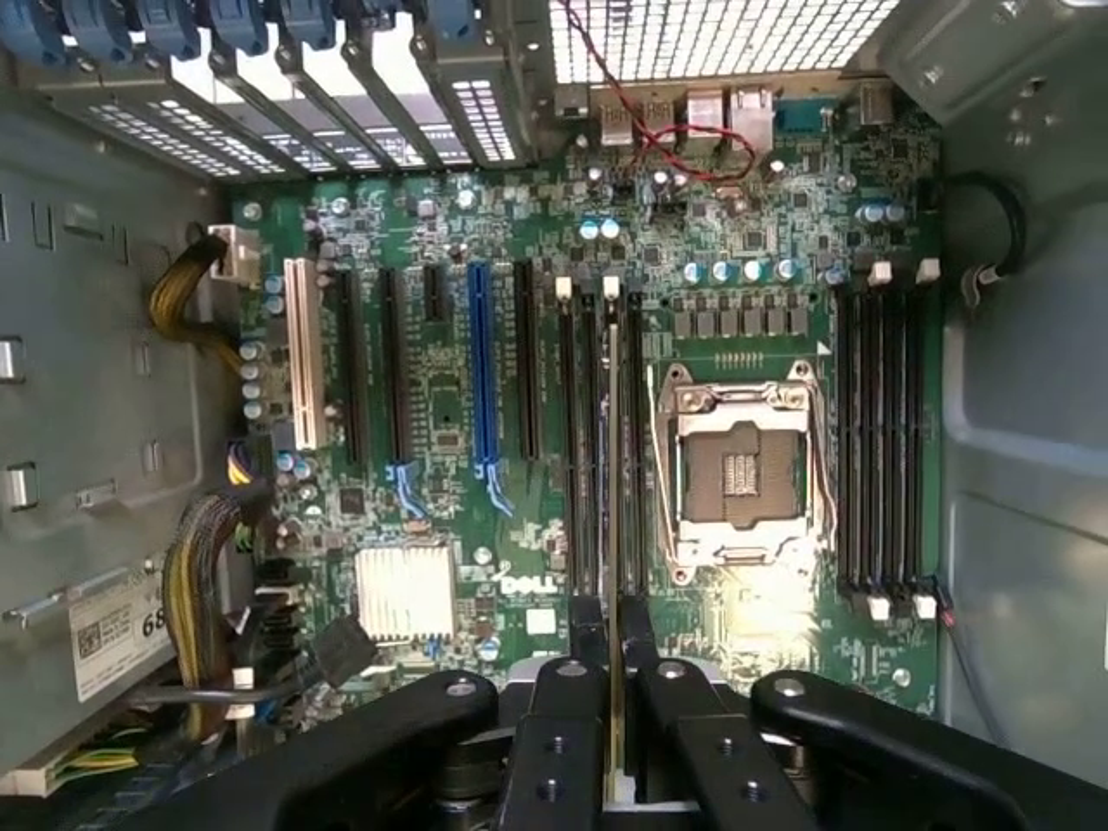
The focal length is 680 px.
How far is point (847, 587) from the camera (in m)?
0.31
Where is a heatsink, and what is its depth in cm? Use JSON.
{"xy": [409, 587], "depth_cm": 31.8}
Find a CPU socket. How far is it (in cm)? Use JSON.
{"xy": [740, 470], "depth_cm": 31.1}
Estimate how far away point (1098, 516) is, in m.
0.21
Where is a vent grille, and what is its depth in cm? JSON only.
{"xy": [708, 37], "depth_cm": 23.2}
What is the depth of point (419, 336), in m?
0.32
